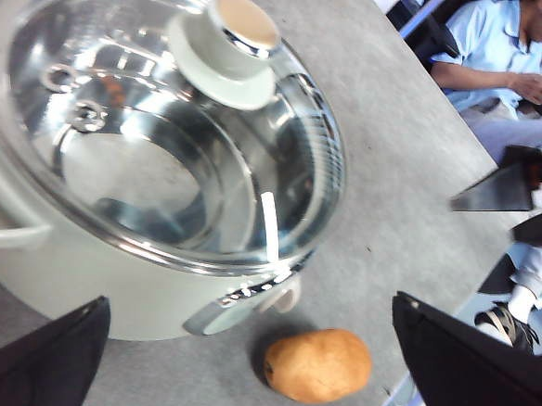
How far ahead along the tool axis is the potato from the TCP in inches? Just the number. -> 6.3
side-to-side offset of the pot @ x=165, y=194 from fingertips
I need it in inches. -> 3.0 to the left
What planar nudge makes the fingers point straight at the potato in inches? -> 2.2 to the right, then 6.0 down
